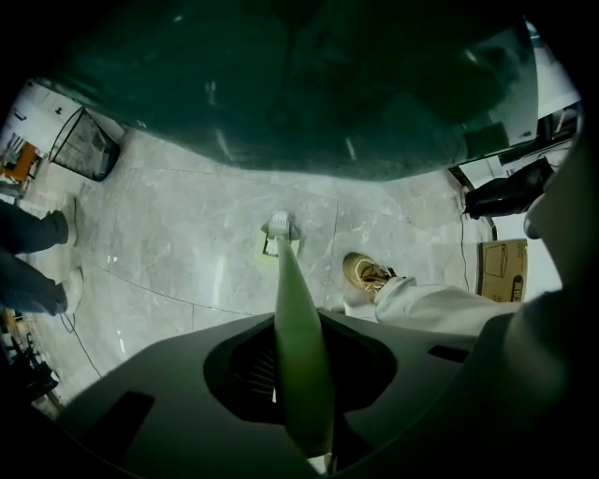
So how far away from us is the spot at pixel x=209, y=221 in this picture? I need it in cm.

37.8 cm.

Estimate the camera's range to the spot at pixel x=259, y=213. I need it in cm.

41.3 cm.

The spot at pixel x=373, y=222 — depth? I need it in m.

0.504 m.

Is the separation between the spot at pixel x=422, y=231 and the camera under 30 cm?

No.

